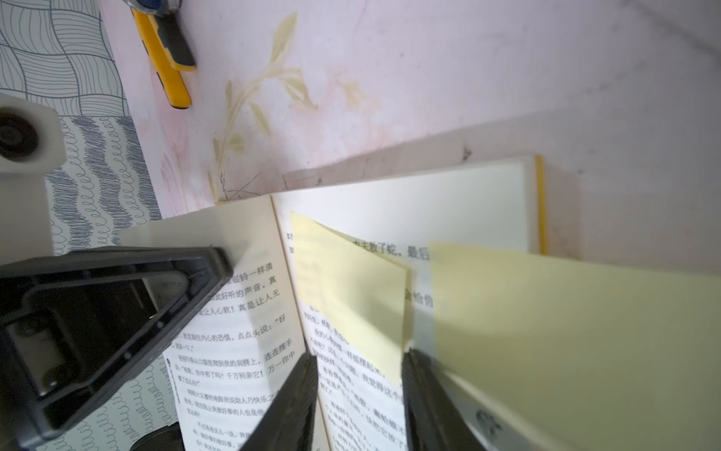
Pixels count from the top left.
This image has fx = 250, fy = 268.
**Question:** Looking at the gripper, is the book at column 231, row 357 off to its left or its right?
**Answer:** Left.

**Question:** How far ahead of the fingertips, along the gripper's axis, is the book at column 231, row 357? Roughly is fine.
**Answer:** The book at column 231, row 357: 3cm.

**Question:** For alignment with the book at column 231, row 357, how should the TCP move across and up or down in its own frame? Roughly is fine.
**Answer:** You'd move 7cm to the left and 4cm down.

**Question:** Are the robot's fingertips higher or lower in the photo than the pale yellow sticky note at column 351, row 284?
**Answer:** In the photo, the robot's fingertips appear lower than the pale yellow sticky note at column 351, row 284.

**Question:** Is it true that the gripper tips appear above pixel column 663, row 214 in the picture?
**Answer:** No.

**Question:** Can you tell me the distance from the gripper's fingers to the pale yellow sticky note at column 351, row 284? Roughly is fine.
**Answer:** 3cm from the fingertips.

